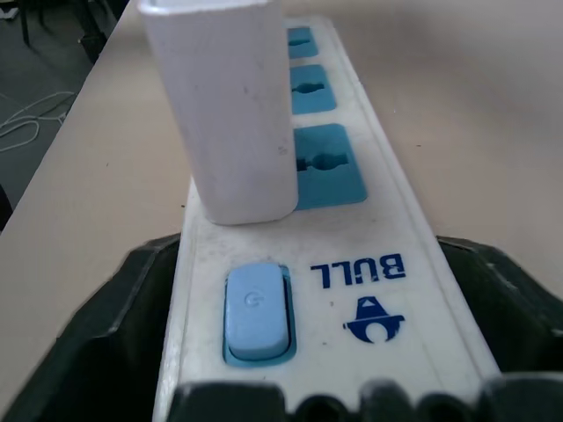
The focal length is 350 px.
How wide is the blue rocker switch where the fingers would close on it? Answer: Around 0.011 meters.
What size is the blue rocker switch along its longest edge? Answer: Around 0.018 meters.
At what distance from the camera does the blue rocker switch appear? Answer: Around 0.064 meters.
